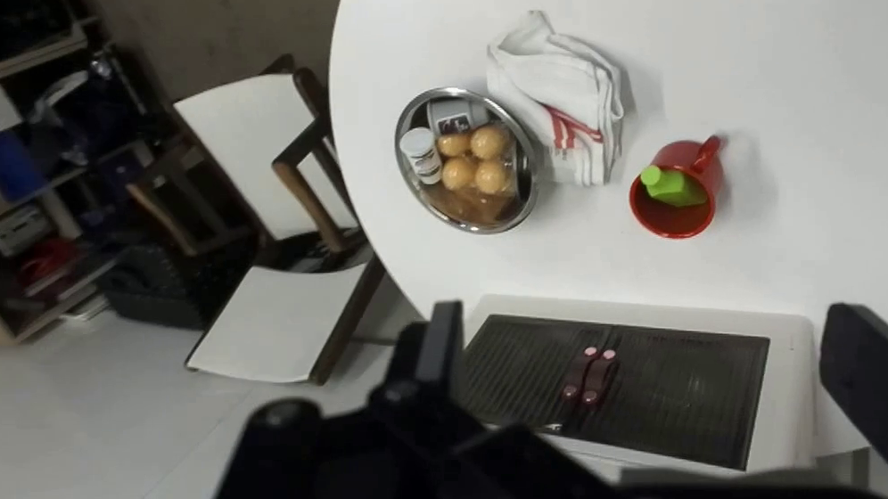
<question>Can I get the width of the white cloth at <570, 83>? Give it in centimeters.</question>
<answer>The white cloth at <570, 83>: about 12.4 centimetres.</answer>
<question>How far off is the green bottle at <677, 186> from whoever took this picture? Give it in centimeters.</question>
<answer>Close to 71.1 centimetres.</answer>
<question>What distance separates the table at <837, 111> from the camera? Give it in centimeters.</question>
<answer>Its depth is about 67.9 centimetres.</answer>
<question>Roughly how long would you say the white cloth at <570, 83> is? Give it in centimeters.</question>
<answer>It's 19.4 centimetres long.</answer>
<question>How far back from the lens is the white cloth at <570, 83>? Give it in centimeters.</question>
<answer>That's 71.5 centimetres.</answer>
